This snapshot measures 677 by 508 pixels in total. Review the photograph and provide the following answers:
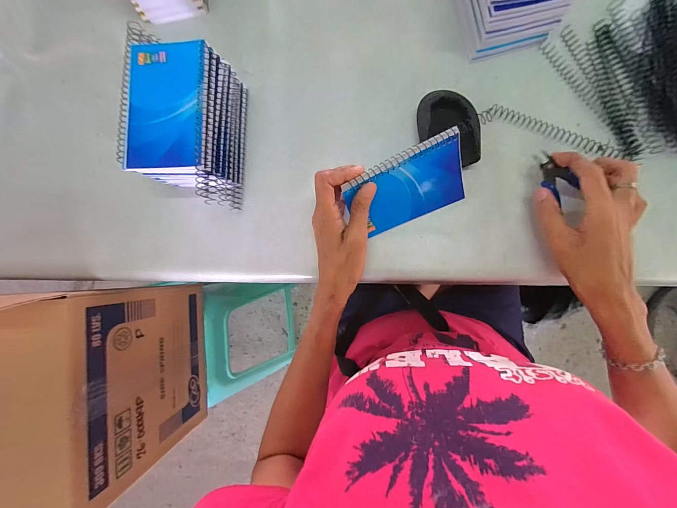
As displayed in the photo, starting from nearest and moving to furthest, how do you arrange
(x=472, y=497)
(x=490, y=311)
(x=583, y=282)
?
(x=472, y=497) → (x=583, y=282) → (x=490, y=311)

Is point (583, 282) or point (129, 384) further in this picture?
point (129, 384)

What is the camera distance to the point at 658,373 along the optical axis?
0.28 m

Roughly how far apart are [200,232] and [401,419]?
0.31 m

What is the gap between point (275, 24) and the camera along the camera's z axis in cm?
39.6

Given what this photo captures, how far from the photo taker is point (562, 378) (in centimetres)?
24.1

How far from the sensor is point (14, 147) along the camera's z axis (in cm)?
43.2

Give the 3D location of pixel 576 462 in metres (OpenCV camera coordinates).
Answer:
(0.142, 0.124, 0.183)

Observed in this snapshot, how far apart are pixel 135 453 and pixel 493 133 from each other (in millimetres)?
634

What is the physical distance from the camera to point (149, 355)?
0.48 m

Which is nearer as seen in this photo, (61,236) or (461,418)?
(461,418)

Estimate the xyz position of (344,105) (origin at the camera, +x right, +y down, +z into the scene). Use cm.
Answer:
(0.7, -18.3, 38.0)

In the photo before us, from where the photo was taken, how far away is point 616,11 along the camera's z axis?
33.9 centimetres

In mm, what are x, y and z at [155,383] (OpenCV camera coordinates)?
(-288, 204, 485)

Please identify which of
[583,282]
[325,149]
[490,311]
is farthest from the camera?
[490,311]

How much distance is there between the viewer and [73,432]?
357mm

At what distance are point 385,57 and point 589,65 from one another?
0.23 m

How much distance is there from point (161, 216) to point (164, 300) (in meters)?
0.19

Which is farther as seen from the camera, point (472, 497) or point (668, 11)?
point (668, 11)

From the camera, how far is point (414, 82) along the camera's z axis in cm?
37.0

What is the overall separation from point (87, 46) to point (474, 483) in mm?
628

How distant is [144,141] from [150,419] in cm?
40.8

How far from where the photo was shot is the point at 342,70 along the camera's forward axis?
1.259ft
